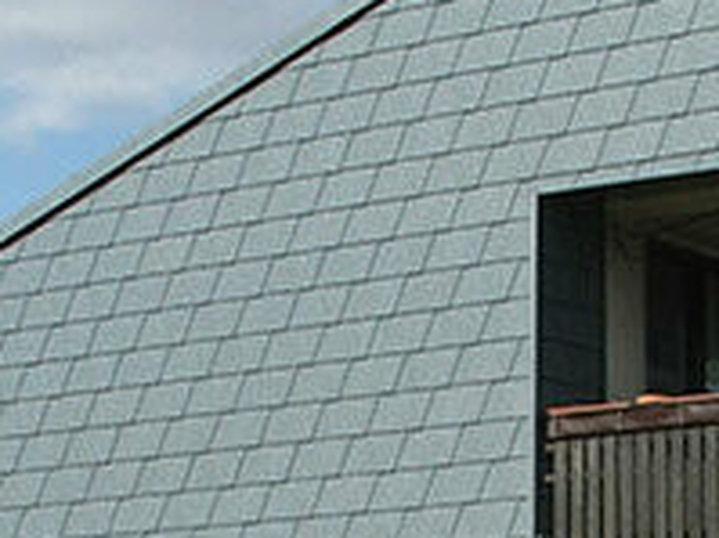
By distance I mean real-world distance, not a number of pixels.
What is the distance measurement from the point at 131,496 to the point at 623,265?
3618 mm

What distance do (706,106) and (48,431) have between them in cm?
546

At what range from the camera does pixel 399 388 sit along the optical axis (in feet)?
62.6

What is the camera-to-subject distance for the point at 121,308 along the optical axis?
20753 mm

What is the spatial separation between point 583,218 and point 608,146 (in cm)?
71

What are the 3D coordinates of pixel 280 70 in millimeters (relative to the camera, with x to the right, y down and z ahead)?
(-512, -1285, 20286)

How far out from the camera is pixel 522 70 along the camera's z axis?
62.3 ft

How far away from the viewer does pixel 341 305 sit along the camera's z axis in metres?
19.5

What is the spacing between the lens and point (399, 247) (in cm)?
1932

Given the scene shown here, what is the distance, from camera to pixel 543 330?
60.6 feet

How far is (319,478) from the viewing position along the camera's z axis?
19.4 metres

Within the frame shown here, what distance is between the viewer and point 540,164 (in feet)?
61.3

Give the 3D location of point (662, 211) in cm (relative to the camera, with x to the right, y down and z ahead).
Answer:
(189, -36, 1936)

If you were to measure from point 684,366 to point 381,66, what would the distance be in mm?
2740

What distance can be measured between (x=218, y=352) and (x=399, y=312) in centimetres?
153

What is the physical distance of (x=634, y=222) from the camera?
63.9 ft

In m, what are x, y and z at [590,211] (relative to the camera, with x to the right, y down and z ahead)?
(1.41, -0.35, 19.02)

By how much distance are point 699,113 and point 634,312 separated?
194cm
